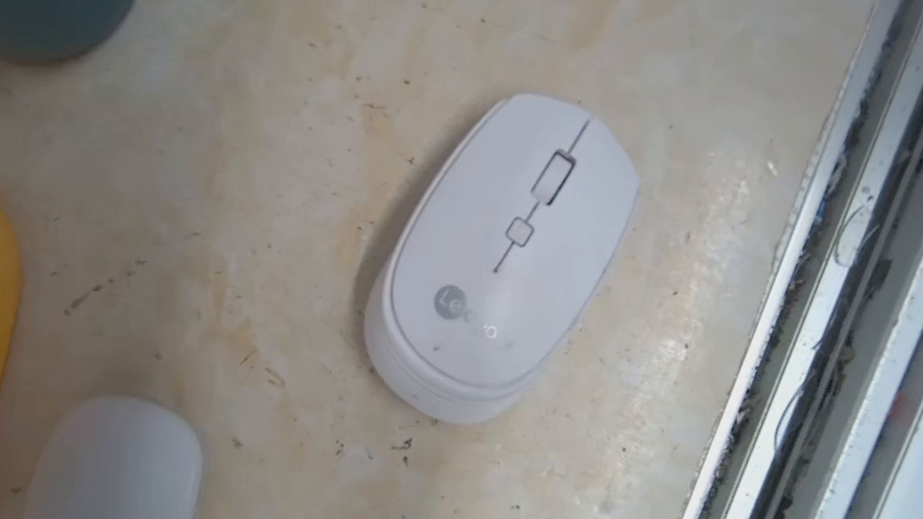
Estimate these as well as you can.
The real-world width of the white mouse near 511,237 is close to 56 mm.
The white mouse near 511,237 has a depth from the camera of 165 mm.
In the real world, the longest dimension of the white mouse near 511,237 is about 98 mm.
